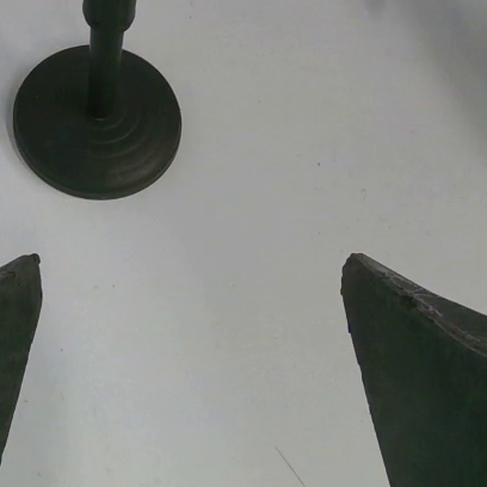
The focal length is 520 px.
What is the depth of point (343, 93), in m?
0.402
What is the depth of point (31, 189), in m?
0.323
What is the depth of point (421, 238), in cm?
37.3
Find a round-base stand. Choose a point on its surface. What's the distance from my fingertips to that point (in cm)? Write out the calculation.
Where the fingertips would meet: at (191, 266), depth ~ 14.9 cm
Round-base stand: at (99, 159), depth ~ 32.5 cm
Ahead = object depth - fingertip depth = 32.5 - 14.9 = 17.6 cm
Right of the fingertips ~ -6.0 cm
Down from the fingertips ~ -4.5 cm
Distance = sqrt(ahead**2 + right**2 + down**2) = sqrt(17.6**2 + (-6.0)**2 + (-4.5)**2) = 19.1 cm
